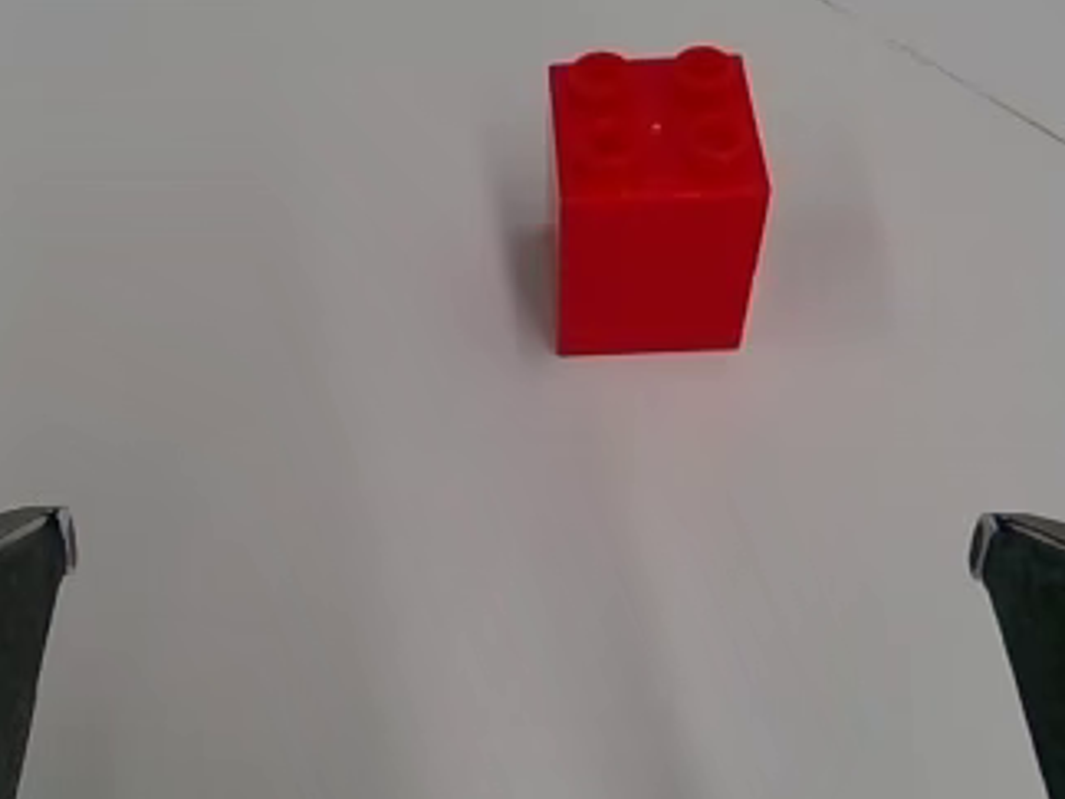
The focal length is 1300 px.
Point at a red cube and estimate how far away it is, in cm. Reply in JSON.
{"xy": [655, 146], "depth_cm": 19.5}
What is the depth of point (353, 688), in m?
0.18
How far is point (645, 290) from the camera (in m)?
0.21
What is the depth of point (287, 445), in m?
0.21
